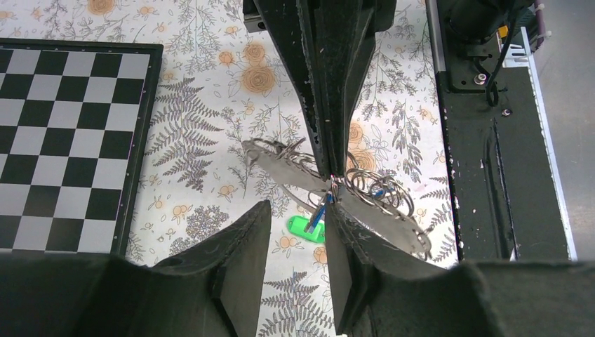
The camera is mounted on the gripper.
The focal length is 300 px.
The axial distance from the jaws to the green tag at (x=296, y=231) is 8.8 centimeters.
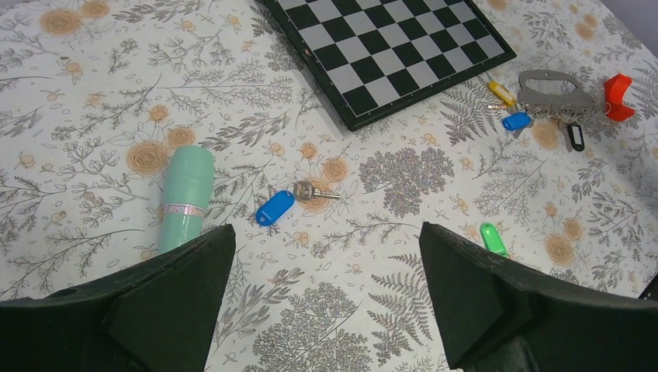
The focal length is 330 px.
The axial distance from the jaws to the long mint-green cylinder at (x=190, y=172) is 13.3 centimeters.
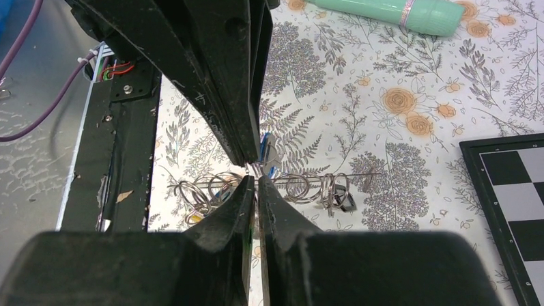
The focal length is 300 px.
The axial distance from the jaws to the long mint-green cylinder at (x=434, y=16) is 29.2 centimeters.
